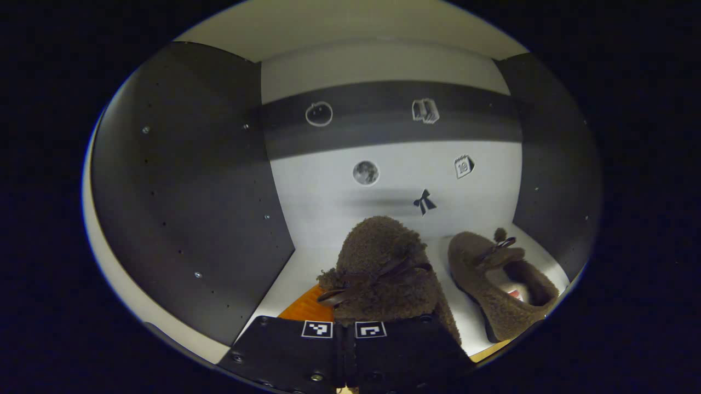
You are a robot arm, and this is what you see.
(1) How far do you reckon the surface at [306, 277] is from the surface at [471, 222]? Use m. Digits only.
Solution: 0.343
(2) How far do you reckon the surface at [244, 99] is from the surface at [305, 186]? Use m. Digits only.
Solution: 0.207
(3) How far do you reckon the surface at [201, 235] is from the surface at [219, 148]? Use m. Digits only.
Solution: 0.120
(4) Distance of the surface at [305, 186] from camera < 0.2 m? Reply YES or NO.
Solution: NO
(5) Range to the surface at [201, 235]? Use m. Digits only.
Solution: 0.129
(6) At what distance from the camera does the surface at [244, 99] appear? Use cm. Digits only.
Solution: 19.9
